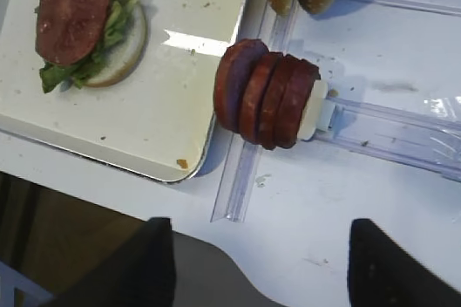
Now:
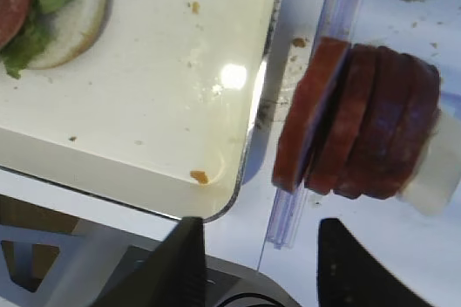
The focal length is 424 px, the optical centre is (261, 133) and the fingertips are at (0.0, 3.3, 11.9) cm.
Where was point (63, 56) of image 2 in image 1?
[110, 75]
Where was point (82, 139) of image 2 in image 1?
[108, 138]
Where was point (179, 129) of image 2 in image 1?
[172, 129]
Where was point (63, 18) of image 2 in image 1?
[115, 54]
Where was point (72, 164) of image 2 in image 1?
[99, 154]
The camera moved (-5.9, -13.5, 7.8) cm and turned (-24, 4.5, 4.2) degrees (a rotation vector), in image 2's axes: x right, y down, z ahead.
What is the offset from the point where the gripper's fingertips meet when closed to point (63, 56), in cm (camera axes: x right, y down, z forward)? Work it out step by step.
Match in image 1: (110, 75)
Lens distortion: small
Corrected for the turn = (110, 75) rotated by (24, -4.5, -4.2) degrees = (30, -120)
Shift in y = -120 - 56 = -176 px
Pixels from centre = -120 - 133 = -253 px
Depth = (focal length × move down - pixels from centre × move ahead) / shift = (424 × (-13.5) - (-253) × 7.8) / (-176) = (-5724 - (-1973.4)) / (-176) = -3750.6 / (-176) = 21.3 cm
Right of the camera = (x - centre x) × depth / focal length = (63 - 261) × 21.3 / 424 = -9.9 cm
Down from the camera = (y - centre y) × depth / focal length = (56 - 133) × 21.3 / 424 = -3.9 cm
Offset = (right, down, depth) - fingertips = (-9.9, -3.9, 21.3) - (0.0, 3.3, 11.9) = (-9.9, -7.2, 9.4) cm
Would closing now pinch that exact spot? no
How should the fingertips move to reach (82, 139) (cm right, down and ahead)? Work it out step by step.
Match in image 1: (108, 138)
Lens distortion: small
Corrected for the turn = (108, 138) rotated by (24, -4.5, -4.2) degrees = (48, -38)
Shift in y = -38 - 139 = -177 px
Pixels from centre = -38 - 133 = -171 px
Depth = (focal length × move down - pixels from centre × move ahead) / shift = (424 × (-13.5) - (-171) × 7.8) / (-177) = (-5724 - (-1333.8)) / (-177) = -4390.2 / (-177) = 24.8 cm
Right of the camera = (x - centre x) × depth / focal length = (82 - 261) × 24.8 / 424 = -10.5 cm
Down from the camera = (y - centre y) × depth / focal length = (139 - 133) × 24.8 / 424 = 0.4 cm
Offset = (right, down, depth) - fingertips = (-10.5, 0.4, 24.8) - (0.0, 3.3, 11.9) = (-10.5, -2.9, 12.9) cm
Would closing now pinch that exact spot? no
